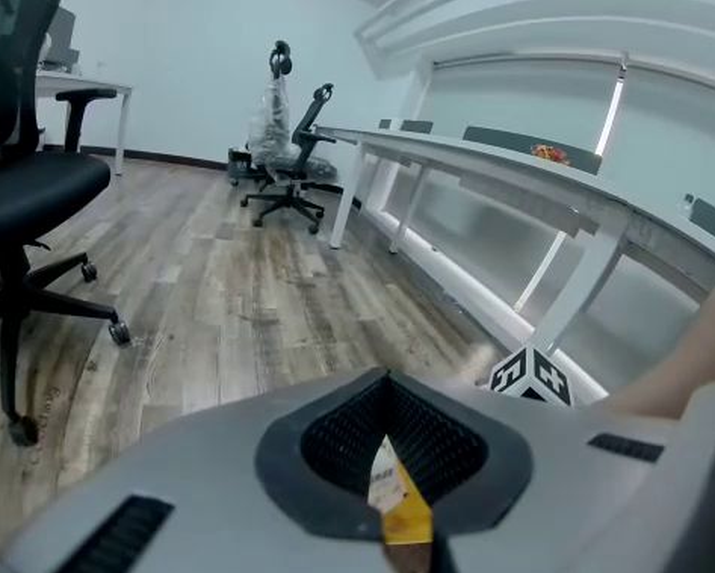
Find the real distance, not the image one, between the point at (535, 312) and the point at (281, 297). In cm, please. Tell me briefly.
Best guess: 135.5 centimeters.

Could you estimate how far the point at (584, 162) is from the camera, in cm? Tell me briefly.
Its depth is about 57.6 centimeters.

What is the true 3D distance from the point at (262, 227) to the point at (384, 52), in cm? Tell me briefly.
About 272.7 centimeters.

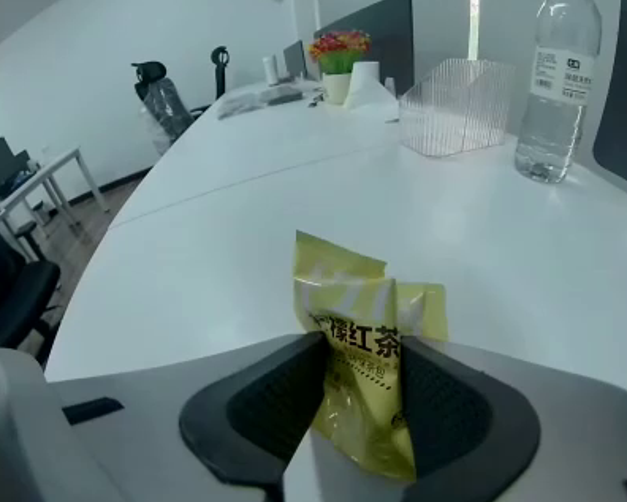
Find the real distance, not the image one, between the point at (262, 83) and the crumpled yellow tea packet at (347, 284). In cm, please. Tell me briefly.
Best guess: 216.4 centimeters.

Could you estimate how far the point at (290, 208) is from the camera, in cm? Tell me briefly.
Its depth is about 21.8 centimeters.

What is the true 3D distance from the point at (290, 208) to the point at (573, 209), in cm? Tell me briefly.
About 26.2 centimeters.

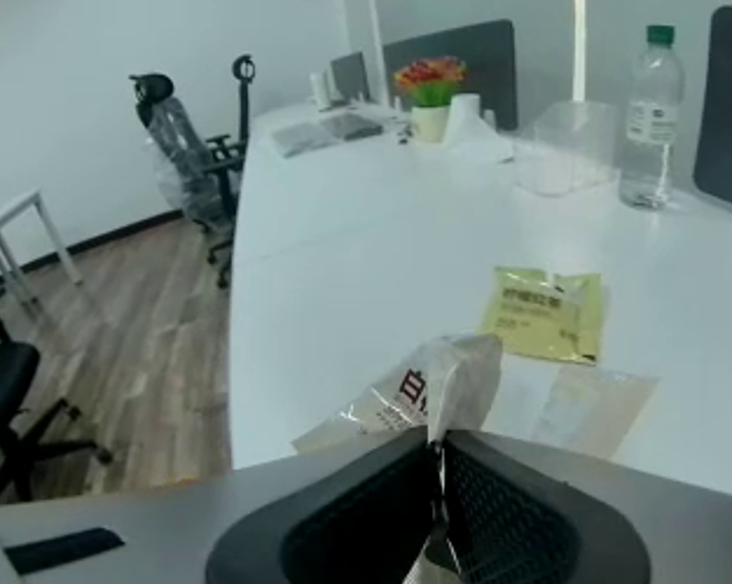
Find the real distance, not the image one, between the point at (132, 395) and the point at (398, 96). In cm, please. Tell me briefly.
Best guess: 161.2 centimeters.

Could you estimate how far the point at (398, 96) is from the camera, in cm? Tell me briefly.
Its depth is about 120.5 centimeters.

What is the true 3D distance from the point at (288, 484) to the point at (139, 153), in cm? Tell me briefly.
About 351.3 centimeters.

